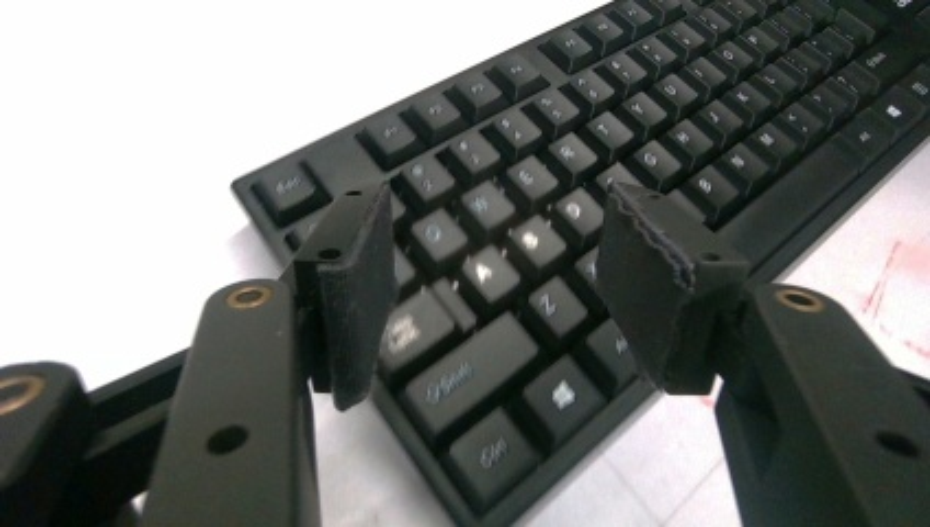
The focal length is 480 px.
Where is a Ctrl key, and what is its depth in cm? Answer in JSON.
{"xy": [492, 455], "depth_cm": 11.7}
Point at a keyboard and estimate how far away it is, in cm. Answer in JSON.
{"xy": [744, 104], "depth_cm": 18.3}
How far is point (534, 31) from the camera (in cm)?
22.3
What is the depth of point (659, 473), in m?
0.136
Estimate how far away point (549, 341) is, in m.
0.134
